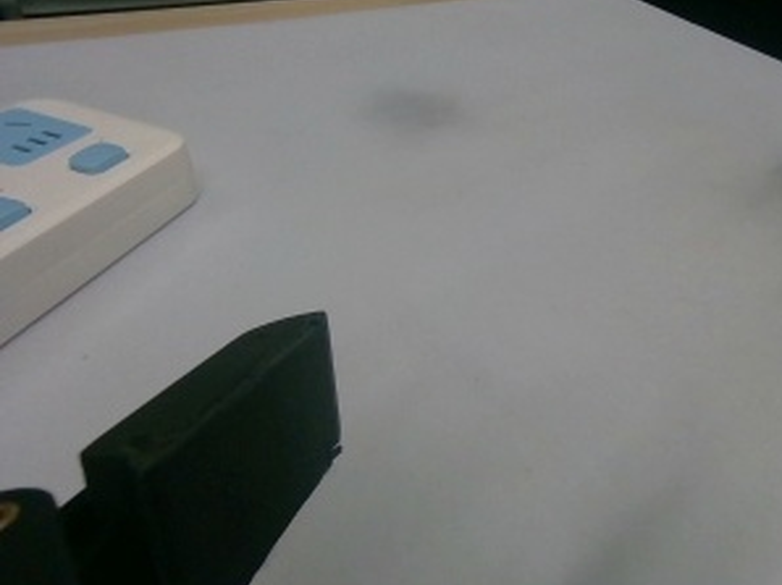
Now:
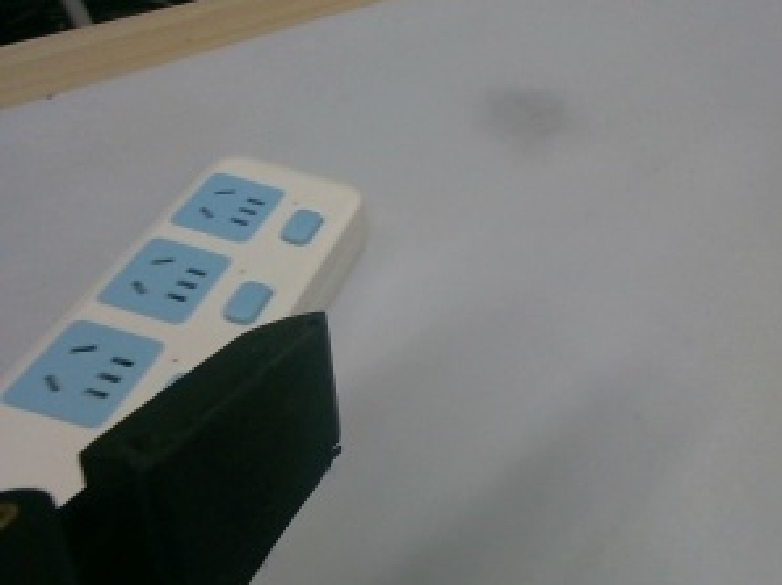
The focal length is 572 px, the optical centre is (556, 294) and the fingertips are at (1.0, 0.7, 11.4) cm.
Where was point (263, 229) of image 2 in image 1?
[48, 157]
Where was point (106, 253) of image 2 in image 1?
out of view
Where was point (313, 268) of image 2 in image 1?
[95, 196]
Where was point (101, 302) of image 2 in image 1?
out of view
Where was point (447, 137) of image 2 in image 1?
[319, 121]
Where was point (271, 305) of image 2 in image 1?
[25, 221]
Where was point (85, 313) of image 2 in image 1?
out of view
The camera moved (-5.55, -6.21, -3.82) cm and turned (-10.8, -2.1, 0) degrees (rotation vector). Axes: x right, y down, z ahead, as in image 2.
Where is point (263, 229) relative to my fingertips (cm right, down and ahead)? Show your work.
Same point in image 1: (48, 157)
Lens distortion: small
Without the rotation = (48, 157) rotated by (10.8, 2.1, 0) degrees = (53, 43)
Parallax in x = 53 - 263 = -210 px
Pixels from centre = 53 - 556 = -503 px
Depth = (focal length * move right - pixels from centre * move ahead) / parallax = (572 * (-5.55) - (-503) * (-3.82)) / (-210) = (-3174.6 - 1921.46) / (-210) = -5096.06 / (-210) = 24.3 cm
Right of the camera = (x - centre x) * depth / focal length = (263 - 556) * 24.3 / 572 = -12.4 cm
Down from the camera = (y - centre y) * depth / focal length = (229 - 294) * 24.3 / 572 = -2.8 cm
From the fingertips = (right, down, depth) - fingertips = (-12.4, -2.8, 24.3) - (1.0, 0.7, 11.4) = (-13.4, -3.5, 12.9) cm
If I closed now, would that point be between the fingertips? no
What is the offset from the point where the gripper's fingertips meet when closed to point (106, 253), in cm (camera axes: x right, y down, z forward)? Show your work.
Same point in image 1: out of view, so can't triangulate
Depth by eye ≈ 25.4 cm
Right of the camera ≈ -20.3 cm
Down from the camera ≈ -1.9 cm
From the fingertips = (right, down, depth) - fingertips = (-20.3, -1.9, 25.4) - (1.0, 0.7, 11.4) = (-21.3, -2.6, 14.0) cm
If I closed now, would that point be between the fingertips? no
